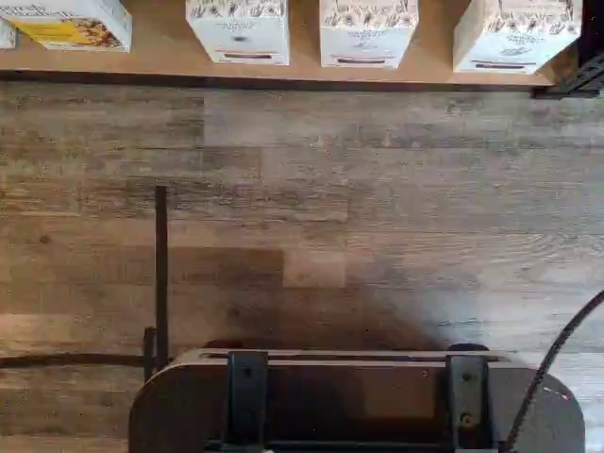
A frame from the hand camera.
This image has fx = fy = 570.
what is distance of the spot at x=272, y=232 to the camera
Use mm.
965 mm
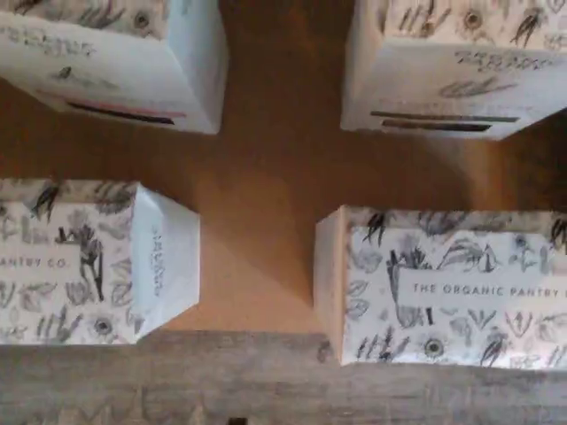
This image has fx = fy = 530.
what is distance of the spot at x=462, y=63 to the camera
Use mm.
251 mm
